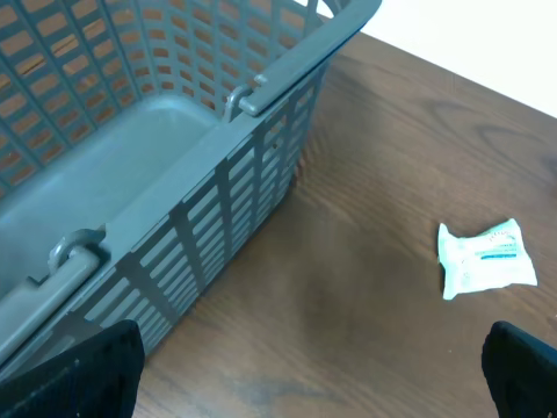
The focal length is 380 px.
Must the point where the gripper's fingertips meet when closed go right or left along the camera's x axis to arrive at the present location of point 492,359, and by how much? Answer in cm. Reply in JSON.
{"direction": "right", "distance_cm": 4.5}

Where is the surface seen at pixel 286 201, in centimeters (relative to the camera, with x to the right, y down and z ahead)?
(1.0, -0.9, 47.6)

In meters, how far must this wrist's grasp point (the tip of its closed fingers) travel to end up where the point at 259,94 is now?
0.128

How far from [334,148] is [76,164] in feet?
1.058

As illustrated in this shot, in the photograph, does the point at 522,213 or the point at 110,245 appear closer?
the point at 110,245

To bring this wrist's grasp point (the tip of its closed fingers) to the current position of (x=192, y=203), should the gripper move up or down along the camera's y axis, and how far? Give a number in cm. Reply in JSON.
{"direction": "up", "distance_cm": 3.7}

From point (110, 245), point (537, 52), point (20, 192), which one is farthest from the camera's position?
point (537, 52)

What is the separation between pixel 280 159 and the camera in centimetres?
32.2

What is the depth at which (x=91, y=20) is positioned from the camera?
39.9 centimetres

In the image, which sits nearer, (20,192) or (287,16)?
(287,16)

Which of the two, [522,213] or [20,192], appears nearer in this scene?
[20,192]

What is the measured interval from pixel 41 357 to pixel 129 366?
0.111 meters

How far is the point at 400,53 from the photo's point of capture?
2.035ft

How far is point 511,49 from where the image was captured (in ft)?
1.752

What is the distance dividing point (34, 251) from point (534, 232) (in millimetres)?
593

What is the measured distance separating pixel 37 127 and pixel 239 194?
0.869 ft

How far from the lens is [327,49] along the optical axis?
0.681 ft

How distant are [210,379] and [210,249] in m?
0.152

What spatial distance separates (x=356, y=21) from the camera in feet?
0.729

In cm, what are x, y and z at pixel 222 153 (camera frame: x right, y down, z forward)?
(-2.6, -2.5, 17.8)

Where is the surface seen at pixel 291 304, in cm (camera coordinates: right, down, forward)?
(1.5, 10.5, 41.5)

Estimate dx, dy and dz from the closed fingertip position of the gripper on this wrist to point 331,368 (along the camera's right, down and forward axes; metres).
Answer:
(0.048, 0.131, 0.290)

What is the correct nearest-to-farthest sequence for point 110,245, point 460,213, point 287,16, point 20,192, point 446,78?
point 110,245, point 287,16, point 20,192, point 460,213, point 446,78

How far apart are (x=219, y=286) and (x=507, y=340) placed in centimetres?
36.6

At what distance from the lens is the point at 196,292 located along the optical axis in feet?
1.227

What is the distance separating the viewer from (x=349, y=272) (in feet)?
1.425

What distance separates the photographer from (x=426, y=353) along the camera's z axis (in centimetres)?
39.3
